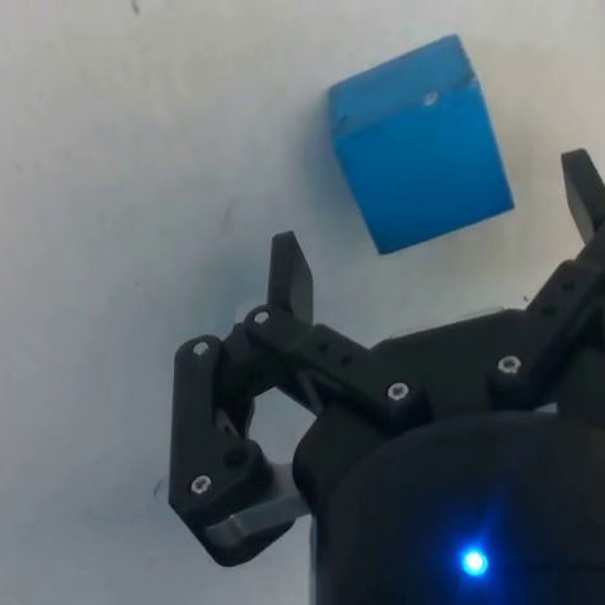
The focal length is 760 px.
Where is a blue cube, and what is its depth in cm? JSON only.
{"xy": [415, 144], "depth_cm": 24.5}
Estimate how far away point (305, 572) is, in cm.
47.0
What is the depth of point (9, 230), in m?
0.32
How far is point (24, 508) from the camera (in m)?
0.43
